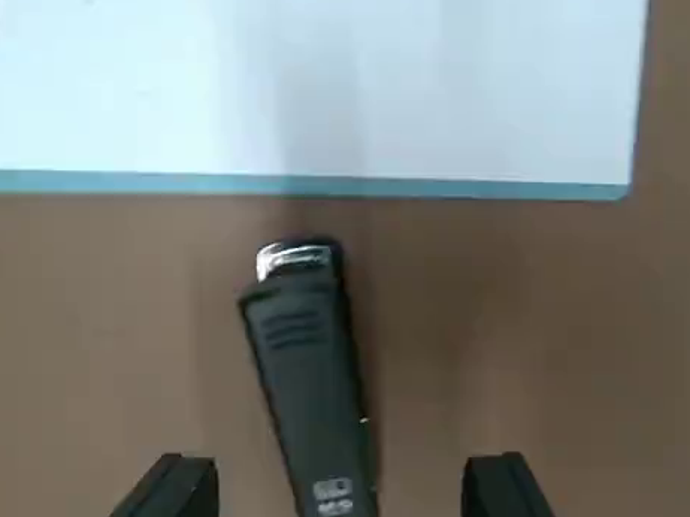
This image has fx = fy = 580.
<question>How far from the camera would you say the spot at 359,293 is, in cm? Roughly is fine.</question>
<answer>roughly 27 cm</answer>
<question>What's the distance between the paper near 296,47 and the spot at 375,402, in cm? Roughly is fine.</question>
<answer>roughly 17 cm</answer>
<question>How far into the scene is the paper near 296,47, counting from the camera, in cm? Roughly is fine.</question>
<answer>roughly 26 cm</answer>
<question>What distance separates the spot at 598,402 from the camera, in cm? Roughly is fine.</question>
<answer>roughly 29 cm</answer>
